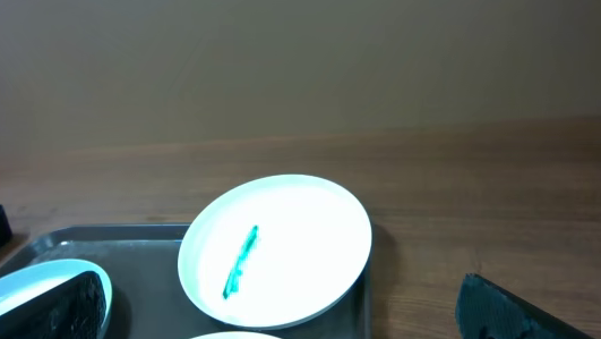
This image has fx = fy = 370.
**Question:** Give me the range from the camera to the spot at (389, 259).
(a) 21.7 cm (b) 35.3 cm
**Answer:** b

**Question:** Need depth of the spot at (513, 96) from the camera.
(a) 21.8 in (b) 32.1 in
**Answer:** a

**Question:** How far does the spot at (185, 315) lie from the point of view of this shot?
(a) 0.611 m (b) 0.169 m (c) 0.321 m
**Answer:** c

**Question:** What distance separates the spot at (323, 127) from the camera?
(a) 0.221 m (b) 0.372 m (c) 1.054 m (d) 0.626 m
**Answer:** d

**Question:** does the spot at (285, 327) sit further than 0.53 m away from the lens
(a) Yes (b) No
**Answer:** b

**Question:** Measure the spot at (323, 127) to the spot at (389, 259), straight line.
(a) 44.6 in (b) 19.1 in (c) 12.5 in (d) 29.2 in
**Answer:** c

